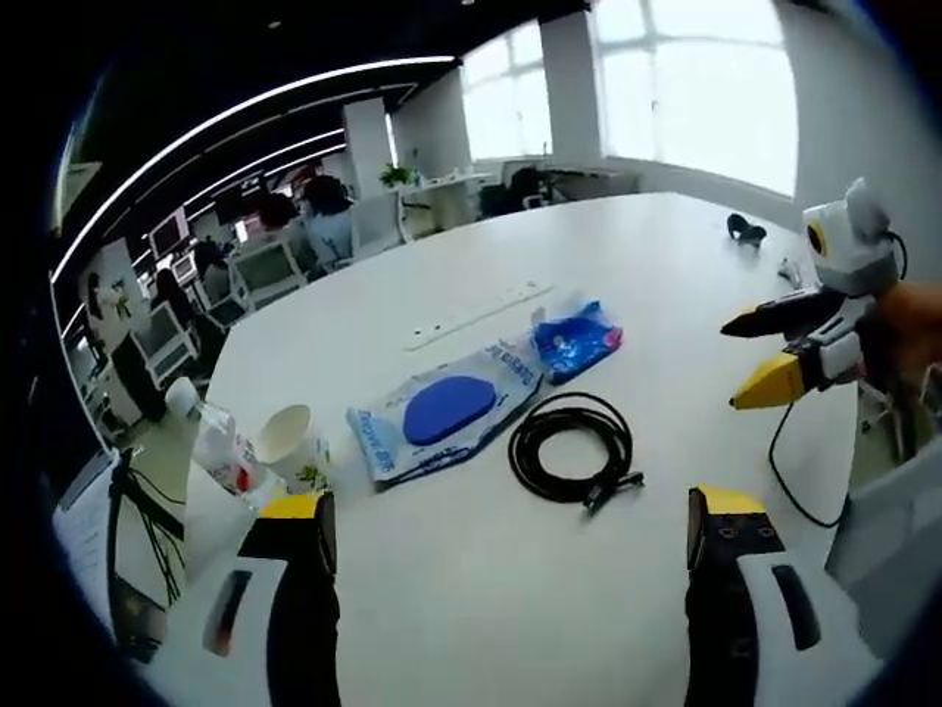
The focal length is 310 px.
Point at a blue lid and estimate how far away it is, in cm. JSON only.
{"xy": [443, 408], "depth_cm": 33.4}
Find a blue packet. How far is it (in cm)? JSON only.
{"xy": [570, 345], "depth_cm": 39.5}
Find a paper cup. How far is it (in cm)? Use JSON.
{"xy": [289, 448], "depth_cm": 21.7}
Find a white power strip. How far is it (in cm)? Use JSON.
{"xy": [430, 332], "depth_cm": 48.7}
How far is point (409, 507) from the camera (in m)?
0.257
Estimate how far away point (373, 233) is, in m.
1.762
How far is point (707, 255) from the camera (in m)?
0.652
